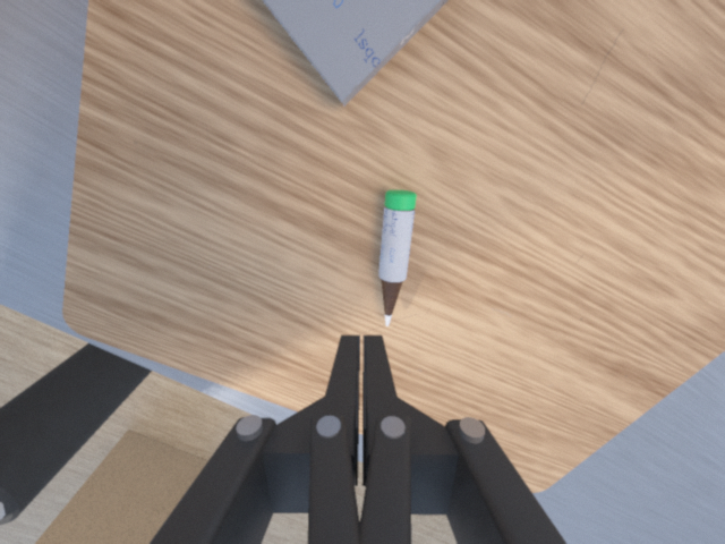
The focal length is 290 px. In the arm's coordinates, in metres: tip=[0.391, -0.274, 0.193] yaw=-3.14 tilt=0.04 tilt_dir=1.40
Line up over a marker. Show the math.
Marker: pixel (395, 245)
Going straight down, the gripper lands at: (363, 250)
Error right in the image ≈ 0.018 m
Error up in the image ≈ 0.010 m
Image right, in the arm's axes = (cos(yaw), sin(yaw)) = (cos(-3.14), sin(-3.14)) = (-1.000, -0.002)
Image up, in the arm's axes = (-sin(yaw), cos(yaw)) = (0.002, -1.000)
Move = error right × image right + error up × image up = 0.018 × (-1.000, -0.002) + 0.010 × (0.002, -1.000) = (-0.018, -0.010) m
Goal = tip + move = (0.391, -0.274) + (-0.018, -0.010) = (0.373, -0.284) m
Length of the move = √((-0.018)² + (-0.010)²) = 0.021 m
Already lined up (within 0.02 m)? 0.021 ≥ 0.02, so no
